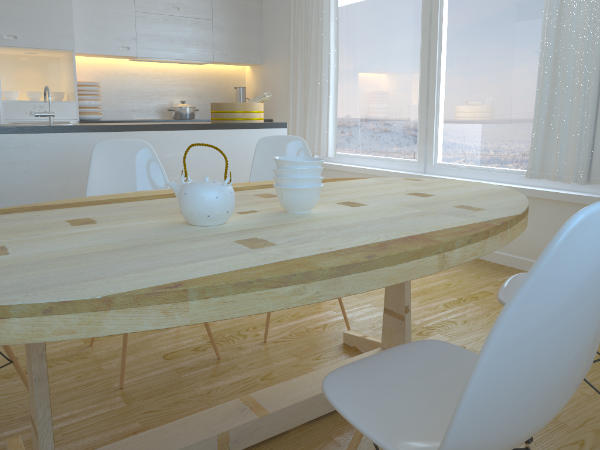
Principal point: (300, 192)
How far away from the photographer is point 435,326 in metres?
2.50

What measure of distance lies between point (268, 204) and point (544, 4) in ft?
7.94

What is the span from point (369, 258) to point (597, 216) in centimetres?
45

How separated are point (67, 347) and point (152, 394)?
2.00ft

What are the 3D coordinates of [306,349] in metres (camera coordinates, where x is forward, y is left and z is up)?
(2.25, -0.03, -0.68)

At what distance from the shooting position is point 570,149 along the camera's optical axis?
295cm

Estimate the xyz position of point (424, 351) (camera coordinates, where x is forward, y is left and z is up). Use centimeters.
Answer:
(120, -29, -37)

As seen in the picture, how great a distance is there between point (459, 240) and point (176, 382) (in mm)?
1292

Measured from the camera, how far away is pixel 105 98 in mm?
5210

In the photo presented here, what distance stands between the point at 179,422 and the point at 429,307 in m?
1.57

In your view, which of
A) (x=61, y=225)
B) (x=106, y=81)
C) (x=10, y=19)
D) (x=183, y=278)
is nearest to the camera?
(x=183, y=278)

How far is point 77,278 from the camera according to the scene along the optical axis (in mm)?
918

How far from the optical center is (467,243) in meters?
1.24

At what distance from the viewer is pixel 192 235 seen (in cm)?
124

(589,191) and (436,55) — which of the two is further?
(436,55)

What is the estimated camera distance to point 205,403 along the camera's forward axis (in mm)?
1836

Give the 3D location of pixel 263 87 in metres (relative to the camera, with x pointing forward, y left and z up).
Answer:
(5.79, 0.41, 1.17)

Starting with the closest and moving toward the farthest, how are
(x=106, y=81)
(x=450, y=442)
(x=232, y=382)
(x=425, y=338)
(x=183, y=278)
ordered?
(x=450, y=442) → (x=183, y=278) → (x=232, y=382) → (x=425, y=338) → (x=106, y=81)

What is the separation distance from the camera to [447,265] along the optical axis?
1.19 m

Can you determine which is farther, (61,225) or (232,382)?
(232,382)

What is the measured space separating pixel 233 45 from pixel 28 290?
4989 millimetres

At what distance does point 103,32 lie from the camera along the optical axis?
4.76m

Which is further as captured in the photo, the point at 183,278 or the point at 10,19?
the point at 10,19
